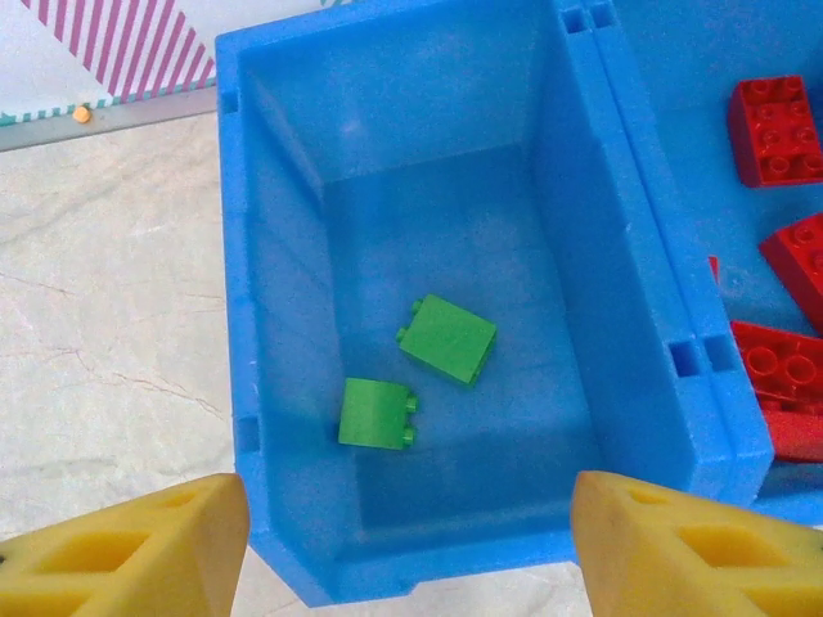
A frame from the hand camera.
- To approach the green lego at pixel <446, 337> from the side away from the red lego at pixel <773, 131>, do I come in from the left or right, in the camera view?
- Left.
- If a scanner read this picture from top to bottom, which of the red lego at pixel <773, 131> or the green lego at pixel <446, 337> would get scanned first?
- The red lego.
- To stack the red lego at pixel <773, 131> on top of the green lego at pixel <446, 337>, which way across the picture must the red lego at pixel <773, 131> be moved, right or left?
- Left.
- To crop the red lego at pixel <773, 131> out of the photo while keeping the green lego at pixel <446, 337>, which edge should you trim from: top or bottom?
- Top.
